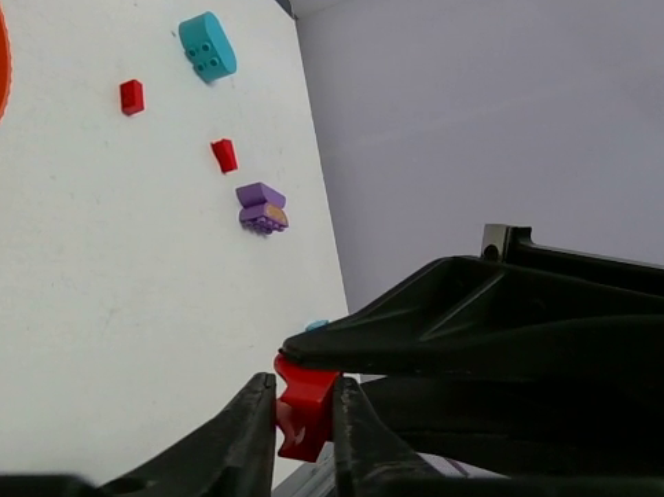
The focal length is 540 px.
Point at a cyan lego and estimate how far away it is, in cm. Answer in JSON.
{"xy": [205, 44], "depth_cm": 54.2}
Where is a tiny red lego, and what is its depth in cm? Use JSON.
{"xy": [129, 89], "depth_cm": 44.2}
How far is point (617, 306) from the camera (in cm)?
15.3
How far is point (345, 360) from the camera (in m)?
0.15
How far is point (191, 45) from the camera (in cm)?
54.6
